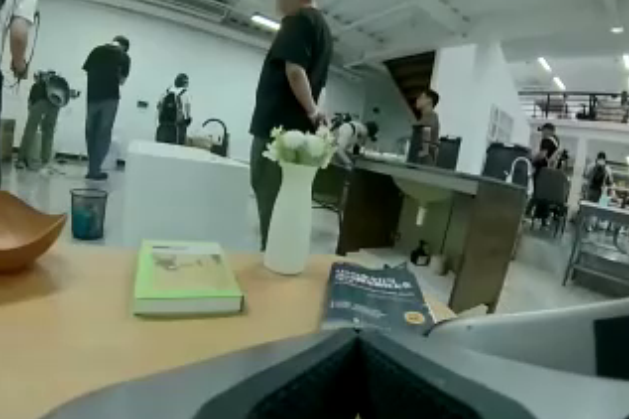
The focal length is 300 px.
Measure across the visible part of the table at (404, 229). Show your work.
Physical span ≈ 87.3 cm
Endpoints: (341, 215), (511, 253)
Span in pixels = √((511 − 341)² + (253 − 215)²) = 174 px
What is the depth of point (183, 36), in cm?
402.4
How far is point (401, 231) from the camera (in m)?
1.799
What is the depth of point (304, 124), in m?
1.361
